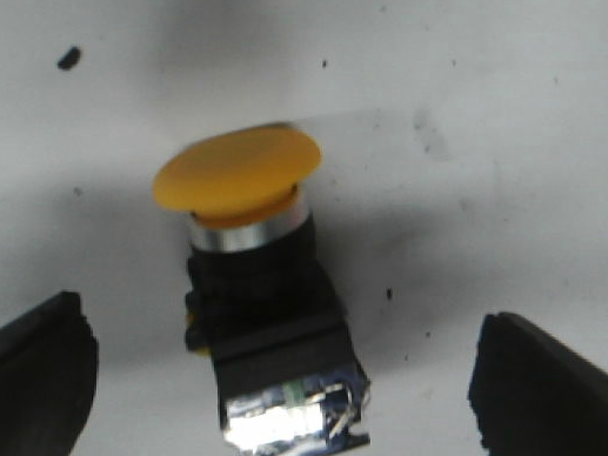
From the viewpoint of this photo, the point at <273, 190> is 0.118 m away.
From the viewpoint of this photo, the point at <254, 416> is 0.137 m away.
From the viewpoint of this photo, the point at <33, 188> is 0.141 m away.
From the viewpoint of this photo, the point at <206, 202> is 0.116 m away.
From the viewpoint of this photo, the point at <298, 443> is 0.143 m away.
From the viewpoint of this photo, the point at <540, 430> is 0.086 m away.
